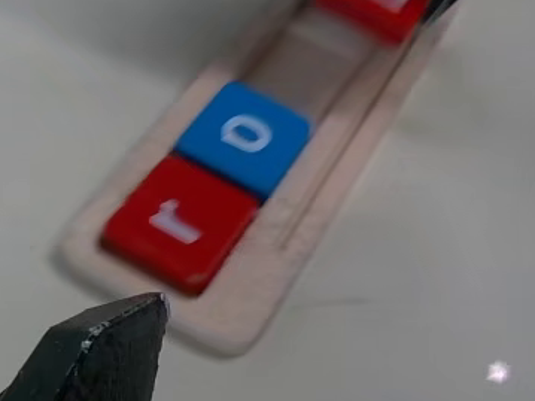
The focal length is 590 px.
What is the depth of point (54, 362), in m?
0.070
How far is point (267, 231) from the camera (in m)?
0.166
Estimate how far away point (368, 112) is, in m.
0.191
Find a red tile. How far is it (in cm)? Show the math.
Pixel: (178, 225)
Edge pixels: (129, 195), (230, 250)
Span in the image = sqrt((230 - 129)^2 + (250 - 195)^2) = 115 px
Actual span ≈ 3.1 cm
Distance from the camera = focal length * actual span / span in the image = 590 * 3.1 / 115 = 15.9 cm
